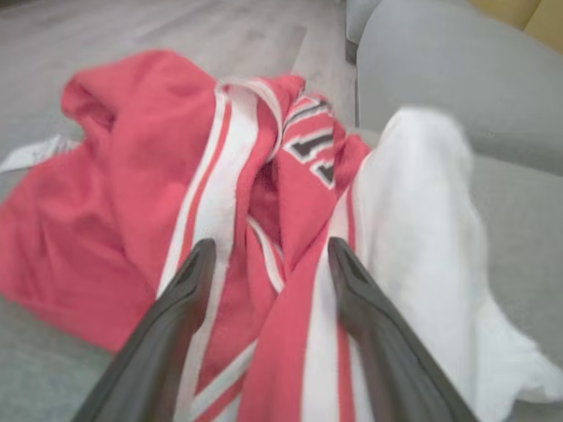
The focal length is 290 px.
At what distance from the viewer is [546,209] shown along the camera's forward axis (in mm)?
207

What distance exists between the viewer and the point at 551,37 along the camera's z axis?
1.038 meters

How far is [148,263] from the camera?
104 millimetres

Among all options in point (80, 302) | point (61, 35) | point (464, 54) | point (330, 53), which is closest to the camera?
point (80, 302)

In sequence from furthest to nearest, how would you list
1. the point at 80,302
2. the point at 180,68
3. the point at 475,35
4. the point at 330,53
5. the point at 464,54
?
1. the point at 330,53
2. the point at 475,35
3. the point at 464,54
4. the point at 180,68
5. the point at 80,302

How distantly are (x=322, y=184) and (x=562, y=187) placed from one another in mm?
251

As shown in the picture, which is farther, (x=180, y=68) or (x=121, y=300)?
(x=180, y=68)

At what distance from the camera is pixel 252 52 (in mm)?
1443

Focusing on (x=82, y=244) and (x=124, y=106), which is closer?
(x=82, y=244)

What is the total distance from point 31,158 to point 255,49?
1519 millimetres

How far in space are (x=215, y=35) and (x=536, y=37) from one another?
141.6 centimetres

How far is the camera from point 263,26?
1791mm

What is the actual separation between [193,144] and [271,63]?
1416mm

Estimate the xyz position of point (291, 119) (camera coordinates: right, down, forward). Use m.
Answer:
(0.005, -0.046, 0.146)

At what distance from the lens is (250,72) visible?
4.145ft

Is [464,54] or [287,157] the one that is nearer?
[287,157]

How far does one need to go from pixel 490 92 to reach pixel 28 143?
0.588 m

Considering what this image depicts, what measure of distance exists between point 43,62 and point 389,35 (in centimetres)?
124.3

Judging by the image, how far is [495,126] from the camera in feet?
1.333

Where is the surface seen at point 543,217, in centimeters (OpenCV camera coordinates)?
(18.1, 0.4, 19.8)

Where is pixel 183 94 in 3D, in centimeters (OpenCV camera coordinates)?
(-5.2, -6.2, 15.2)

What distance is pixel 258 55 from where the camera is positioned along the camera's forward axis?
142.1cm

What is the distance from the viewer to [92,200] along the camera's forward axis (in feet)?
0.403
